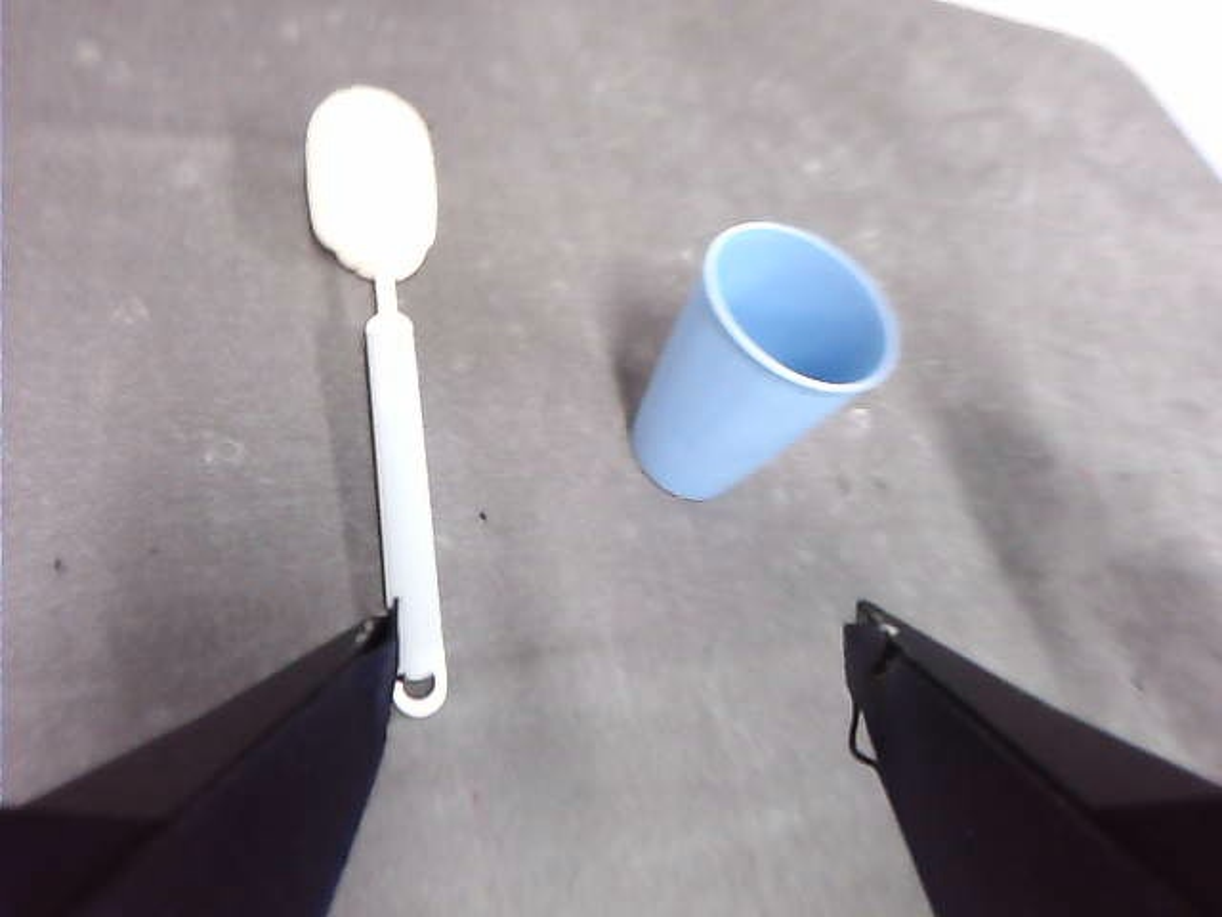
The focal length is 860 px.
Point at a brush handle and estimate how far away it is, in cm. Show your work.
Location: (409, 554)
Opposite edges: (380, 515), (431, 510)
Apparent span = sqrt((431 - 380)^2 + (515 - 510)^2) = 51 px
Real span: about 1.9 cm
Depth = focal length * real span / apparent span = 860 * 1.9 / 51 = 32.0 cm
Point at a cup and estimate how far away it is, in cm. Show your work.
Location: (787, 329)
Opposite edges: (632, 426), (858, 267)
Apparent span = sqrt((858 - 632)^2 + (426 - 267)^2) = 276 px
Real span: about 11.9 cm
Depth = focal length * real span / apparent span = 860 * 11.9 / 276 = 37.1 cm
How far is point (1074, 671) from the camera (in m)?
0.432
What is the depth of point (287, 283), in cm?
38.2
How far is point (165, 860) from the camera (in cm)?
7.6
